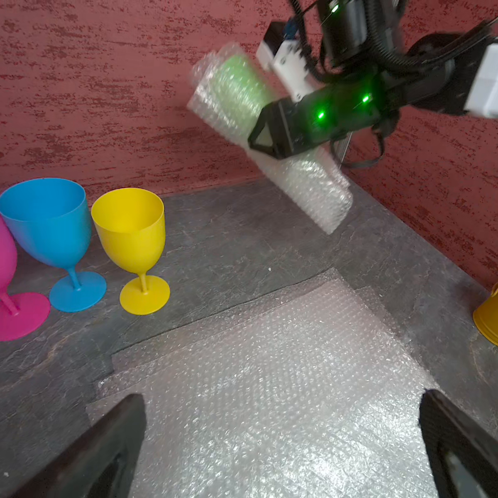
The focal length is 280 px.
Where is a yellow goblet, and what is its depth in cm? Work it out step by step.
Pixel: (129, 210)
Endpoints: (120, 188), (160, 309)
Size in pixels = sqrt((160 - 120)**2 + (309 - 188)**2) = 127 px
Physical size ~ 18.6 cm
Depth = focal length * physical size / size in pixels = 280 * 18.6 / 127 = 41.0 cm
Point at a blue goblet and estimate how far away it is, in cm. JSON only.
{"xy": [43, 210], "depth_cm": 36.8}
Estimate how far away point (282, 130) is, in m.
0.33
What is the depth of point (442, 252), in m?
0.78
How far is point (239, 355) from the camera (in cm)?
40.1
